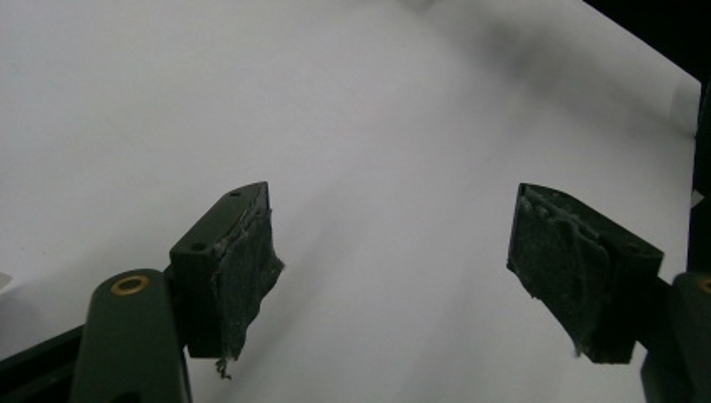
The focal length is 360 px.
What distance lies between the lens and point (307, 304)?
0.140 metres

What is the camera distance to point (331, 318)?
0.140 m

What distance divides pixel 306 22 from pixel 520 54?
0.578 feet

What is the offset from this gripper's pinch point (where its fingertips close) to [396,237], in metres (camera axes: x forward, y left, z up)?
(0.056, -0.009, -0.010)

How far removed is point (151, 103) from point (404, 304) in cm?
14.4

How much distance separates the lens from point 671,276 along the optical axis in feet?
0.711

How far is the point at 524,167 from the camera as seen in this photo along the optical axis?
222mm

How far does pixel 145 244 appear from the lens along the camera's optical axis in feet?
0.437

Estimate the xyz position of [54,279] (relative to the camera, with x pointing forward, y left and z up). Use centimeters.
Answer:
(11.9, 9.9, -2.6)

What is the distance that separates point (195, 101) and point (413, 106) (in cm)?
12.0

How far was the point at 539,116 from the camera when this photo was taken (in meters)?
0.254

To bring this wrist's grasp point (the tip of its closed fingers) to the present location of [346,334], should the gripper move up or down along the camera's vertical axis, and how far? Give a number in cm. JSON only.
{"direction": "down", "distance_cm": 4.5}

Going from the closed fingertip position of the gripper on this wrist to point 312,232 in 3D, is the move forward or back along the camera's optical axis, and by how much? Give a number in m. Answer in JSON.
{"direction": "forward", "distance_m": 0.044}

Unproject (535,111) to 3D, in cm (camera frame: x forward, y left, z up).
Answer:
(25.6, -12.9, 6.3)

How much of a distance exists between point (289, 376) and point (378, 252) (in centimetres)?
6.2

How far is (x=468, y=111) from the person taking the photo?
9.12 inches

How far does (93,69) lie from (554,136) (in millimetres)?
270

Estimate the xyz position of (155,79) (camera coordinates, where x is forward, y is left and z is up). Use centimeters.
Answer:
(17.0, 9.4, 5.7)

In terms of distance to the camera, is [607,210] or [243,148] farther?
[607,210]

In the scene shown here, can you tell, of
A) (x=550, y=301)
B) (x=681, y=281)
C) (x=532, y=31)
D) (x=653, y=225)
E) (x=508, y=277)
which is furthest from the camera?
(x=532, y=31)

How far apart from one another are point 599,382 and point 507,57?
0.742ft

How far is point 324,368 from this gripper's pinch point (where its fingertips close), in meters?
0.060

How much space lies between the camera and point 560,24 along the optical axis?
0.340 meters

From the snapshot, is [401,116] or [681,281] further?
[401,116]

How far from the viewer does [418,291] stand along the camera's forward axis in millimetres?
158

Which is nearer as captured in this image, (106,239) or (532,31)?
(106,239)

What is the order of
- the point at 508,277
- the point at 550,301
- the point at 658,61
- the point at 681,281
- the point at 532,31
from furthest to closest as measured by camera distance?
the point at 658,61 → the point at 532,31 → the point at 508,277 → the point at 550,301 → the point at 681,281
